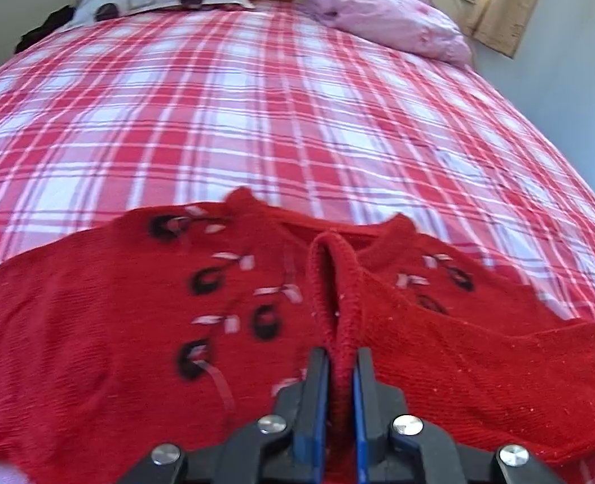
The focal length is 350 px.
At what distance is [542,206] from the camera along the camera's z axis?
448 mm

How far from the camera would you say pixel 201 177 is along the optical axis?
0.31m

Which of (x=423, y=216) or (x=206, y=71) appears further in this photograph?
(x=206, y=71)

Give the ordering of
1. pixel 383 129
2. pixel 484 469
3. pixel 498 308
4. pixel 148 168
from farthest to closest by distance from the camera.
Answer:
pixel 383 129 → pixel 148 168 → pixel 498 308 → pixel 484 469

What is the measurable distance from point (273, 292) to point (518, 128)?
0.83 metres

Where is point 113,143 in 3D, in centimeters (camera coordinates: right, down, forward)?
(-20.3, -11.0, 32.9)

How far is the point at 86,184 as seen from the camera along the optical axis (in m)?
0.28

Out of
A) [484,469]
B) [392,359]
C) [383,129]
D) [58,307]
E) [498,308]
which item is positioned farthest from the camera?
[383,129]

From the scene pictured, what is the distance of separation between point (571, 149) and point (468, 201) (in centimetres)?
164.7

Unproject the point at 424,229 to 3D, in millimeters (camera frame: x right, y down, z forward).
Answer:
(125, -14, 324)

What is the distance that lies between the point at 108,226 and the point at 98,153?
0.415ft

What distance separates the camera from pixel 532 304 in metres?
0.28

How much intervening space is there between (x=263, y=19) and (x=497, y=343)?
1.05 metres

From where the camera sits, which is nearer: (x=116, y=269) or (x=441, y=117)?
(x=116, y=269)

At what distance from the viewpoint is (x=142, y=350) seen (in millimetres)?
188

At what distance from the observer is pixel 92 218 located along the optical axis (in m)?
0.25

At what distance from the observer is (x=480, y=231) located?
1.136ft

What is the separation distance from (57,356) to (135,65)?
551 mm

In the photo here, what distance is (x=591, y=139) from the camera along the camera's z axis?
123.1 centimetres

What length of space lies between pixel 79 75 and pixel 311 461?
67.9cm

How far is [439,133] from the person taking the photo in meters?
0.53

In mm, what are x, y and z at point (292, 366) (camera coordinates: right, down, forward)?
(-4, 77, 204)

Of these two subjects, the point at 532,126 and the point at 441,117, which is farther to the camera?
the point at 532,126
